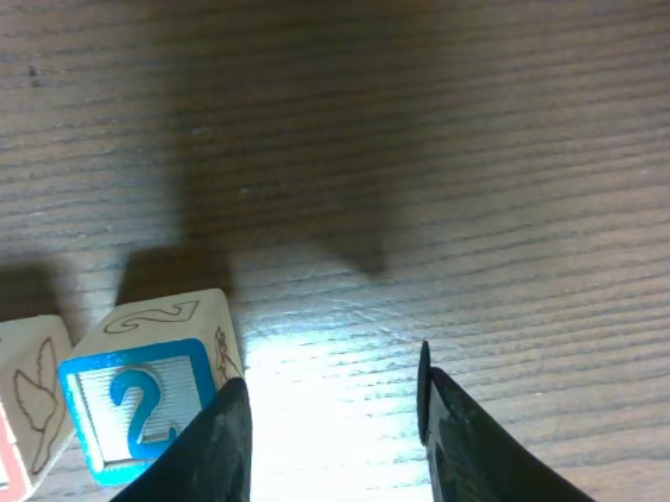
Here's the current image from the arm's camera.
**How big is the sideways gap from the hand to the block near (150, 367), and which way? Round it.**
Just about 3 centimetres left.

